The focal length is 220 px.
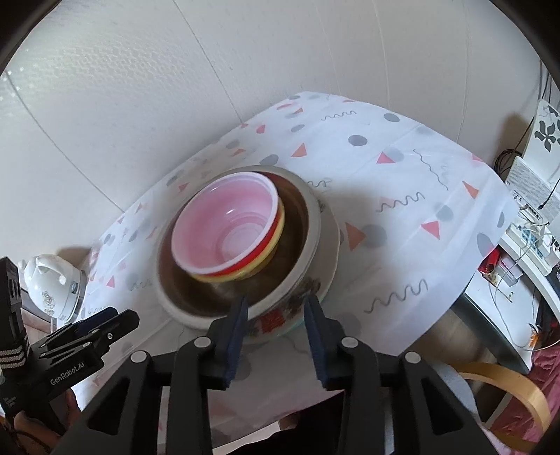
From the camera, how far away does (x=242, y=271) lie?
0.590 ft

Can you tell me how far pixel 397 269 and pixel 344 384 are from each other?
6.16 inches

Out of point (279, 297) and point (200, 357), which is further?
point (279, 297)

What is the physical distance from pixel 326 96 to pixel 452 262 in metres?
0.451

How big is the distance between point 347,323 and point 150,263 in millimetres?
292

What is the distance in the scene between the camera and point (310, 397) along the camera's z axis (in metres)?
0.151

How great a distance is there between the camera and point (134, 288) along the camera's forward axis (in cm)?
28.8

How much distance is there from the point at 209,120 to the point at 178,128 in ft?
0.246

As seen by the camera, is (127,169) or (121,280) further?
(127,169)

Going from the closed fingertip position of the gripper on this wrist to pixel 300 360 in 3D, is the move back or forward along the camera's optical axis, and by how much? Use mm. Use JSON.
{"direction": "forward", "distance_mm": 45}

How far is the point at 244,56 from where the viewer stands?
13.87 inches

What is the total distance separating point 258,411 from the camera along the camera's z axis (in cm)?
15.4

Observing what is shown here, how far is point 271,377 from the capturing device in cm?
16.9

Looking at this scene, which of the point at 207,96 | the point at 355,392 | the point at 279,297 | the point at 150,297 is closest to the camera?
the point at 355,392

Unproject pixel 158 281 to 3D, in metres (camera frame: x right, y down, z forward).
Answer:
(-0.114, 0.038, 0.191)

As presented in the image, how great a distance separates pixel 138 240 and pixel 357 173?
15.05 inches

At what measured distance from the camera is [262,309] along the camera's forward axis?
5.98 inches

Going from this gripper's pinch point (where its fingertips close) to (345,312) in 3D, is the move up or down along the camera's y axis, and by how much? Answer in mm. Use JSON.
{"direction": "down", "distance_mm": 27}

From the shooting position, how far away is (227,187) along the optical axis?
0.223 metres

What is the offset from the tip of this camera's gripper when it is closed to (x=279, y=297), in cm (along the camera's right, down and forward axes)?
(0.3, 0.3, 2.6)

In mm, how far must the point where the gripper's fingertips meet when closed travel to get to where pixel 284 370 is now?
89

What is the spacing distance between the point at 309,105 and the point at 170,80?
311 mm

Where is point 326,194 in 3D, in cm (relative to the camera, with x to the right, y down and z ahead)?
(6.5, -5.9, 25.8)

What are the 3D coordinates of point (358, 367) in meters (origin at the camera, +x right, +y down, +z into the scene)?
(0.030, 0.044, 0.063)

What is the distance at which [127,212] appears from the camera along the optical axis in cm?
42.7

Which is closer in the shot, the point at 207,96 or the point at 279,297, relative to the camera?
the point at 279,297

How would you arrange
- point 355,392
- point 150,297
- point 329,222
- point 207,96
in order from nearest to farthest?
1. point 355,392
2. point 329,222
3. point 150,297
4. point 207,96
